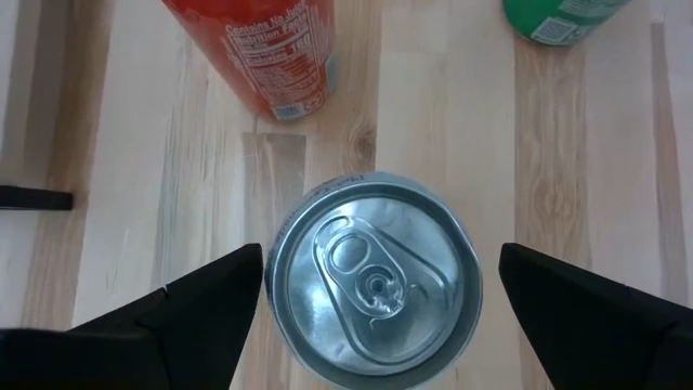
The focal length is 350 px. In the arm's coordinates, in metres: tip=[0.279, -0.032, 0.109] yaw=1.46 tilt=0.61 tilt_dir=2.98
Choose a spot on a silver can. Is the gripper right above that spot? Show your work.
Silver can: at (373, 291)
Going straight down, the gripper lands at: (382, 260)
Offset right in the picture: about -0.004 m
Offset up in the picture: about -0.009 m
Picture right, in the arm's axes = (cos(yaw), sin(yaw)) = (cos(1.46), sin(1.46)) = (0.111, 0.994)
Picture up, in the arm's axes = (-sin(yaw), cos(yaw)) = (-0.994, 0.111)
Move = offset right * picture right + offset up * picture up = -0.004 * (0.111, 0.994) + (-0.009) * (-0.994, 0.111) = (0.009, -0.005) m
New position = tip + move = (0.279, -0.032) + (0.009, -0.005) = (0.288, -0.037) m
Distance to move = sqrt(0.009^2 + (-0.005)^2) = 0.010 m
Lined up (within 0.02 m)? 0.010 < 0.02, so yes
